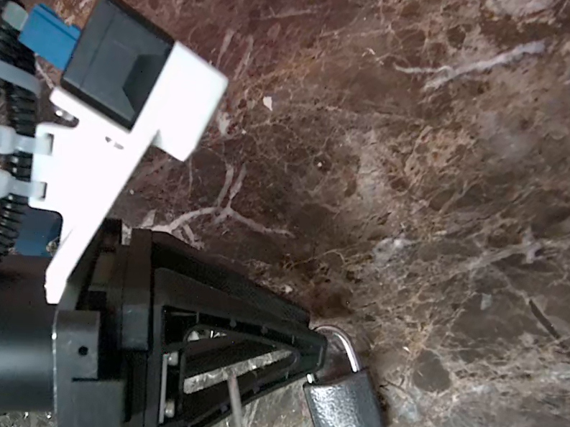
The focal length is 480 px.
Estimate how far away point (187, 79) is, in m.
0.155
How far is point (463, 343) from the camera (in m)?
0.206
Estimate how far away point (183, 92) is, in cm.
15.5
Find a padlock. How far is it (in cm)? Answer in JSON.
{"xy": [343, 403], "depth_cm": 22.1}
